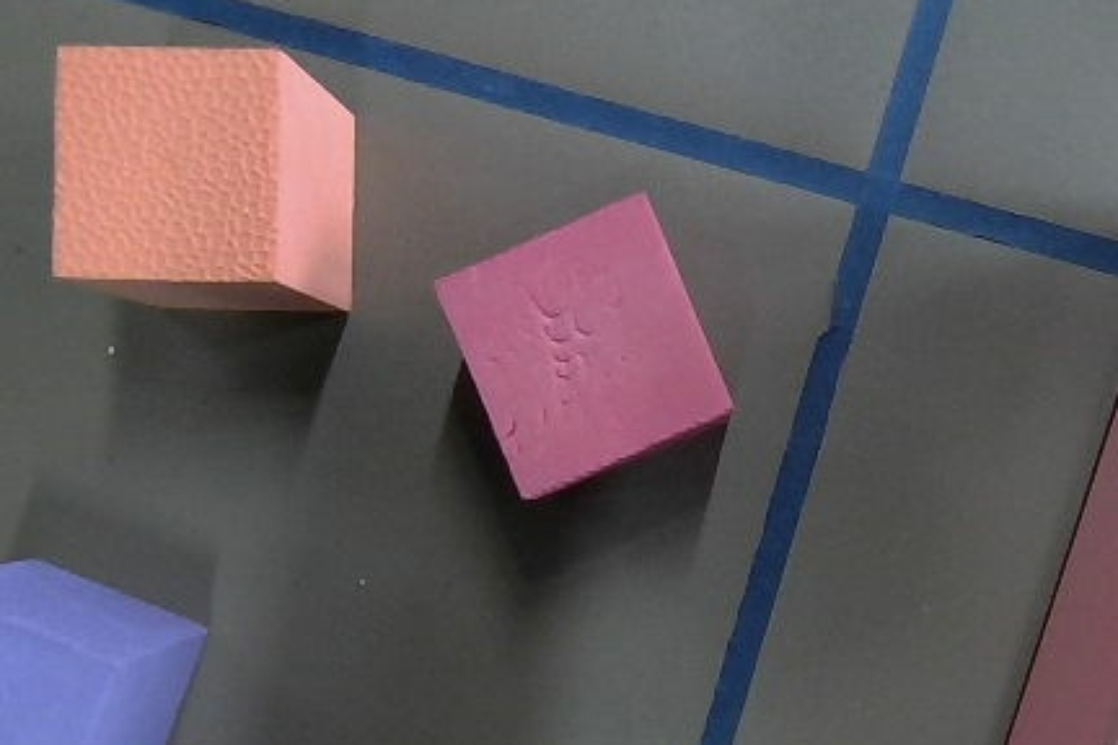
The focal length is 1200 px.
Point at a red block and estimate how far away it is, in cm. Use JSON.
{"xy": [586, 345], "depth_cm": 30.9}
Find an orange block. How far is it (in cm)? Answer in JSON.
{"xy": [197, 166], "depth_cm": 30.9}
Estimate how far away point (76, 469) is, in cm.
37.4
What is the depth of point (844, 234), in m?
0.36
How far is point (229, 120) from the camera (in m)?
0.31
